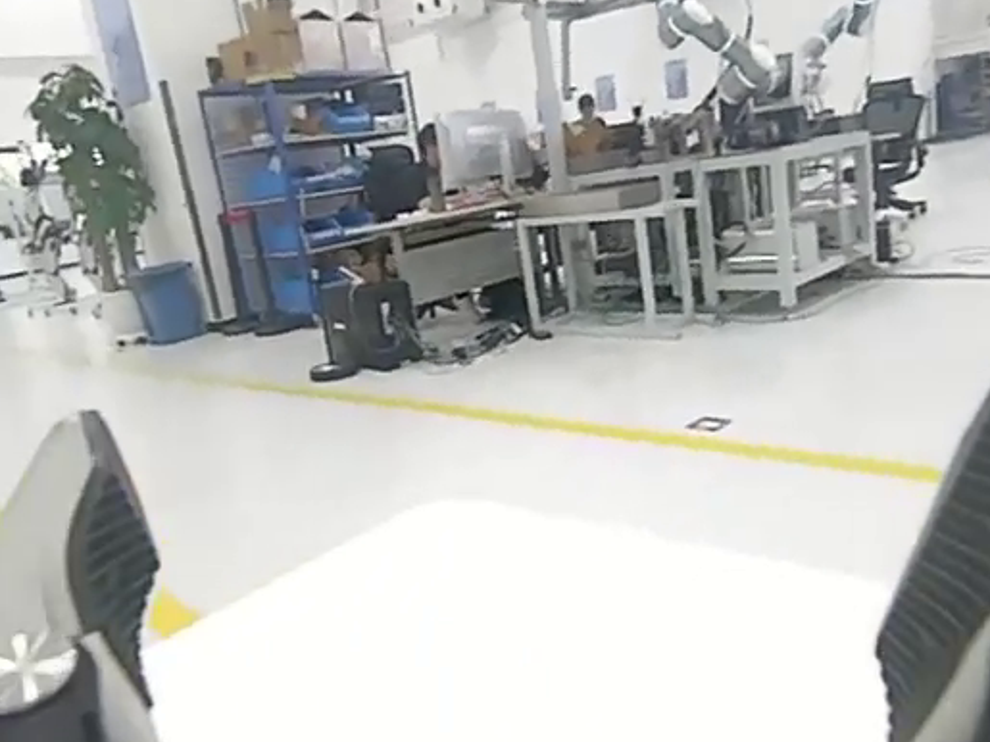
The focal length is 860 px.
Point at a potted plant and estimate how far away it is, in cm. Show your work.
Position in the image: (91, 148)
Edges: (57, 70), (138, 261)
Span in the image = √((138 - 57)² + (261 - 70)²) = 207 px
Physical span ≈ 134.8 cm
Depth = focal length · physical span / span in the image = 860 · 134.8 / 207 = 560.0 cm
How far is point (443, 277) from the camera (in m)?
4.523
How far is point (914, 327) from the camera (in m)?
3.611
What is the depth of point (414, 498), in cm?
266.7
